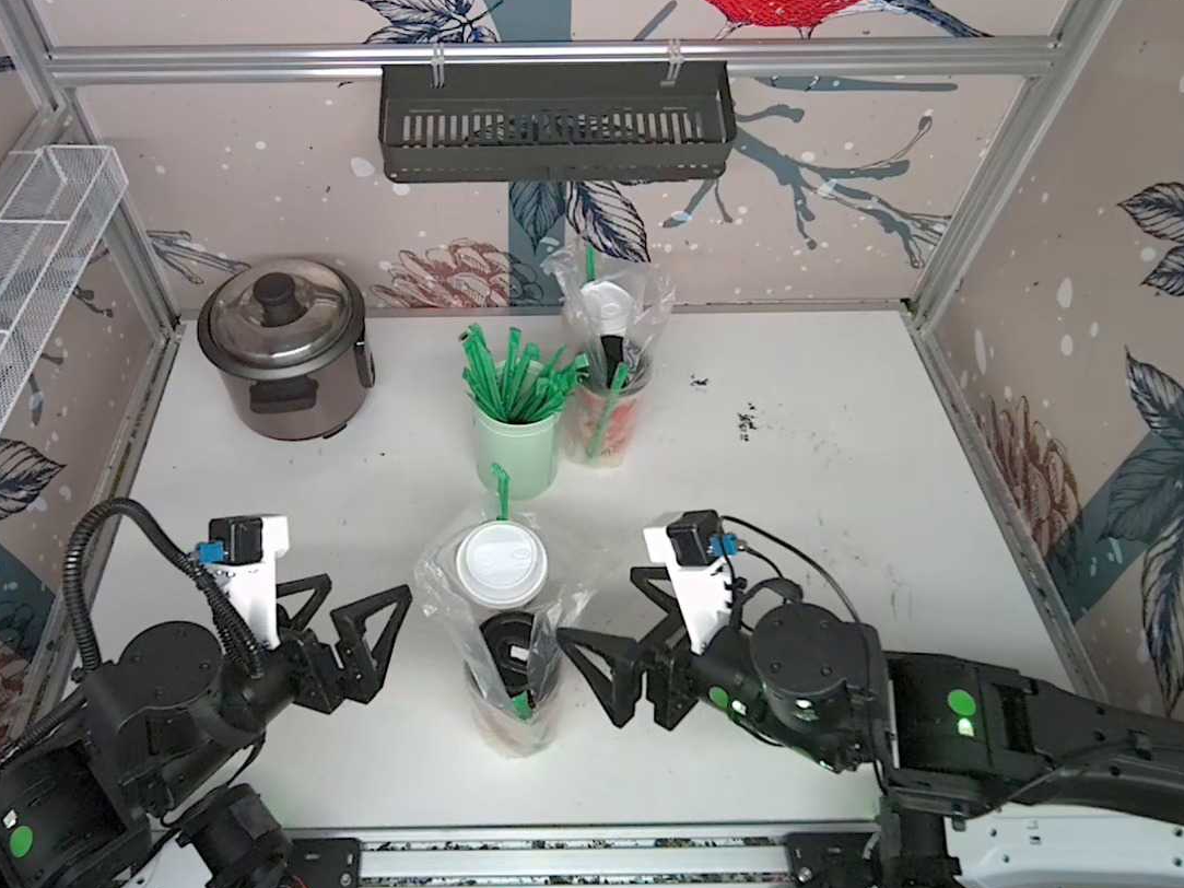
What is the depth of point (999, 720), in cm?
46.9
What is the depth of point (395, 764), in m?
0.84
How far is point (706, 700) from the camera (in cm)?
55.3
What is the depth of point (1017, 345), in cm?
111.3
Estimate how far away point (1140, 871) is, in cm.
54.0
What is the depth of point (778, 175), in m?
1.11
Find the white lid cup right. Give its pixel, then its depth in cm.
(611, 303), 99.6 cm
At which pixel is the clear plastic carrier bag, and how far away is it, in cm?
(616, 306), 99.2 cm
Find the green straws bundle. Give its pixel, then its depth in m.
(522, 386), 0.980 m
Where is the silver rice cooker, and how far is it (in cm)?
(290, 348), 94.4 cm
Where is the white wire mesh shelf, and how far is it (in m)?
(53, 199), 0.931 m
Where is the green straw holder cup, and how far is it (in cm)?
(527, 453), 92.4 cm
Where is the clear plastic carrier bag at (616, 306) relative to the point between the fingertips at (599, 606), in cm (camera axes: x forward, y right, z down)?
35.1, 6.3, -27.3
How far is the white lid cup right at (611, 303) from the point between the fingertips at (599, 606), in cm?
45.5
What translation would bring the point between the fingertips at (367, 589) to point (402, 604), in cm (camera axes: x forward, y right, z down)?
-4.0, 3.4, 0.0
